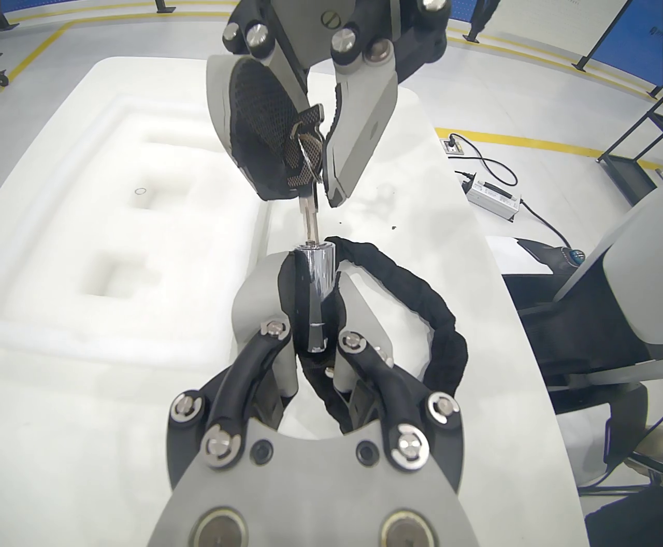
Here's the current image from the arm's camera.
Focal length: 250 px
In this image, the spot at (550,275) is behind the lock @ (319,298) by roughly 18 in.
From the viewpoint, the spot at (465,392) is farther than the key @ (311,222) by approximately 5 in.
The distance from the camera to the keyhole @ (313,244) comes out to 4 in.
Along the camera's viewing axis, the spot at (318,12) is 4 in out.
